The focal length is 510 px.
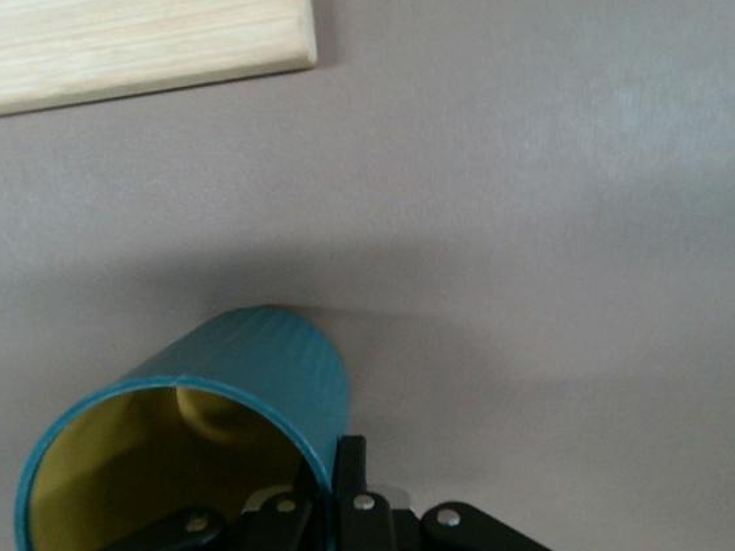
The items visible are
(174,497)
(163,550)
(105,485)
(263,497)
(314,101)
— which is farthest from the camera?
(314,101)

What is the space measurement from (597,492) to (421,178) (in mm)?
147

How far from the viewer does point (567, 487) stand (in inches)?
8.18

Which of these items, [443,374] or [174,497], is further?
[443,374]

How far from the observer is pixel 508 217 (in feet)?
0.647

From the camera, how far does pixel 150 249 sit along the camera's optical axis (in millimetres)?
219

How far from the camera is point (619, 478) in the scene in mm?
204

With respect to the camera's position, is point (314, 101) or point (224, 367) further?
point (314, 101)

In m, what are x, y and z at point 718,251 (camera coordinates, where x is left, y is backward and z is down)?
(-0.132, -0.188, -0.009)

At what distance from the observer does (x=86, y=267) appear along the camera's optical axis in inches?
8.80

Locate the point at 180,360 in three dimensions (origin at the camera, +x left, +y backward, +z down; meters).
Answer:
(0.051, -0.139, 0.023)

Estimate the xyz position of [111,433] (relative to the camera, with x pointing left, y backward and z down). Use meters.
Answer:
(0.084, -0.165, 0.052)

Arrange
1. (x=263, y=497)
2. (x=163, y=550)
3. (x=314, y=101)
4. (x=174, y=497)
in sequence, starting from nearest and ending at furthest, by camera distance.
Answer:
1. (x=163, y=550)
2. (x=263, y=497)
3. (x=174, y=497)
4. (x=314, y=101)

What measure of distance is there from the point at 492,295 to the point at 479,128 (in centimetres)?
6.5

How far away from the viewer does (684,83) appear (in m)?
0.183

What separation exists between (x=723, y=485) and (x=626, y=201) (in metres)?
0.120

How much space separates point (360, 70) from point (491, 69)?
50mm

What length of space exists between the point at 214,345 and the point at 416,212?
0.303 ft

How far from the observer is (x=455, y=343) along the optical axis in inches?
8.12

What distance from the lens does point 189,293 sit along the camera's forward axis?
0.718ft

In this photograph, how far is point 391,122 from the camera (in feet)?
0.652

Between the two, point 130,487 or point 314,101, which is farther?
point 314,101

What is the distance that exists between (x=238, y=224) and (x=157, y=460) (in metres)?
0.096
